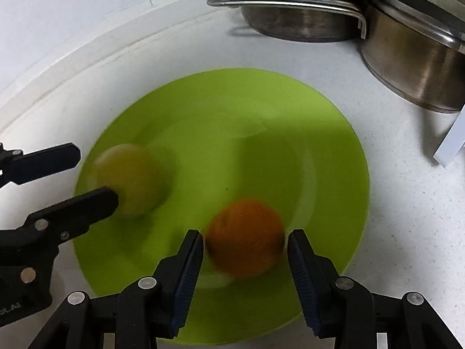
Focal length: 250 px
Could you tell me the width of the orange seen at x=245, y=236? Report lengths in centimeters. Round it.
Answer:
4 cm.
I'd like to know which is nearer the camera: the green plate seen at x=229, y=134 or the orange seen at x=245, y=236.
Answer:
The orange.
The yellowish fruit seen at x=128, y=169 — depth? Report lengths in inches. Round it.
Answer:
6 in.
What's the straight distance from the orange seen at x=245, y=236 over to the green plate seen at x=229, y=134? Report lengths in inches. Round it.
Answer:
4 in.
